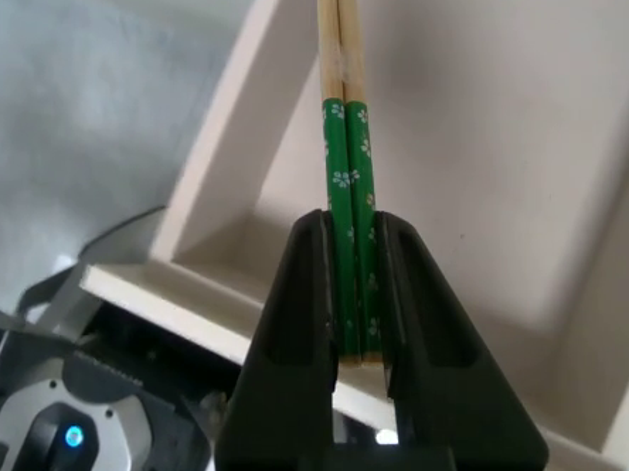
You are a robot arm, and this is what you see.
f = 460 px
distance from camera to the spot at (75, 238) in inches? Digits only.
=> 37.7
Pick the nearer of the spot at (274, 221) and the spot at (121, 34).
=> spot at (274, 221)
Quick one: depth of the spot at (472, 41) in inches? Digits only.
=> 18.8
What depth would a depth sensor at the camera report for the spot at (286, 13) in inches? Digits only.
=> 14.5
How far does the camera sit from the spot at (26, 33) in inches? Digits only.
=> 39.0
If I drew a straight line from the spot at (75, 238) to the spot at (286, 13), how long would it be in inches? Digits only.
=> 30.5
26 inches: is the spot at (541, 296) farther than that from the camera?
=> no
